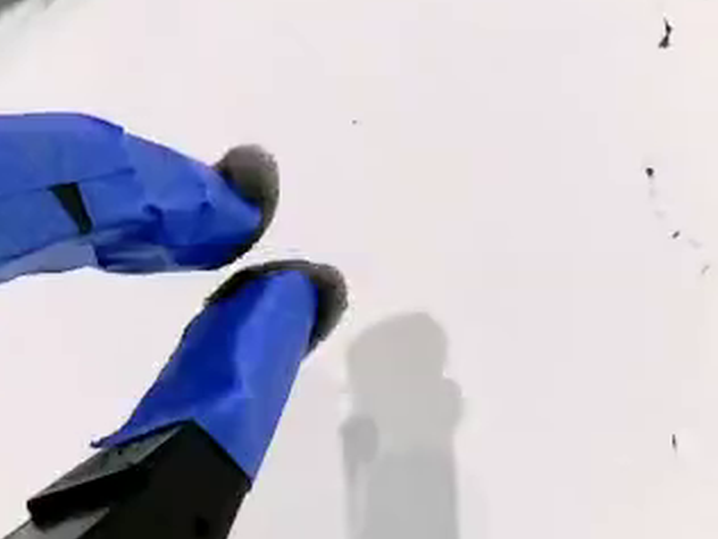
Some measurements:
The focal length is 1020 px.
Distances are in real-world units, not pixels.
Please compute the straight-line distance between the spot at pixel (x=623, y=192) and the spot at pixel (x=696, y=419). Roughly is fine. Roughly 3 centimeters
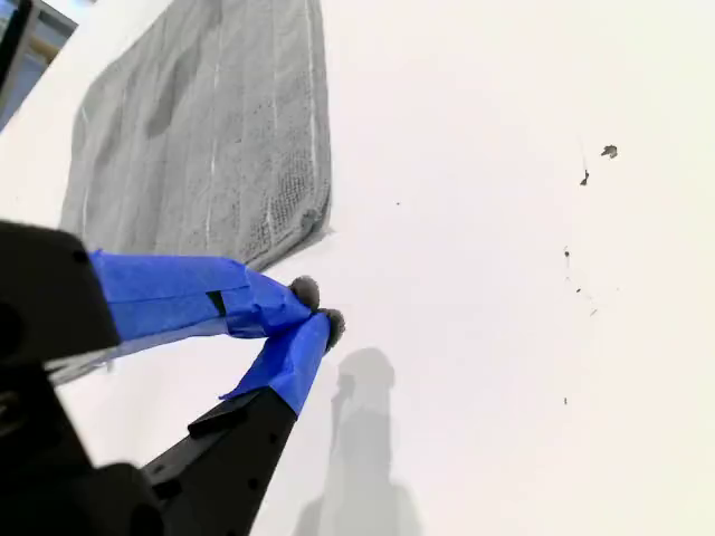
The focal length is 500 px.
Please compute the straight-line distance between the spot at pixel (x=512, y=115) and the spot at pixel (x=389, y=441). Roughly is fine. Roughly 10 centimeters
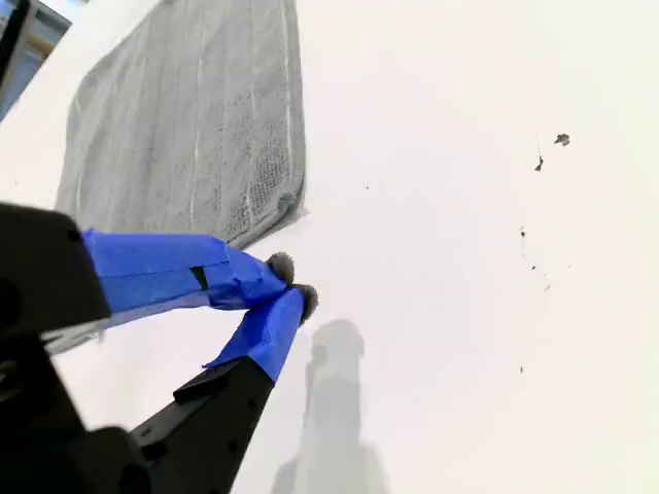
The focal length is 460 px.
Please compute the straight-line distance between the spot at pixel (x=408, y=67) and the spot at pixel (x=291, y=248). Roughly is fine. Roughly 8 centimeters
